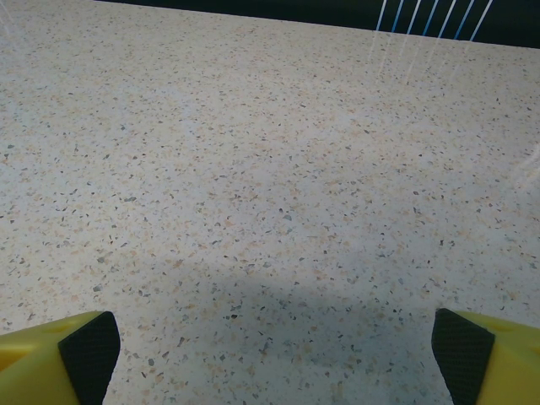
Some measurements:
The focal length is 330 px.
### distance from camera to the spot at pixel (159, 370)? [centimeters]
15.1 centimeters from the camera.

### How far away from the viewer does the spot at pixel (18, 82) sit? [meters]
It's about 0.287 meters away.

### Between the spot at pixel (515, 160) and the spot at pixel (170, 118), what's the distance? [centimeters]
Somewhere around 26.9 centimeters.

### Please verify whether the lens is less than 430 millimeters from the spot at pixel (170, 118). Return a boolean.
true

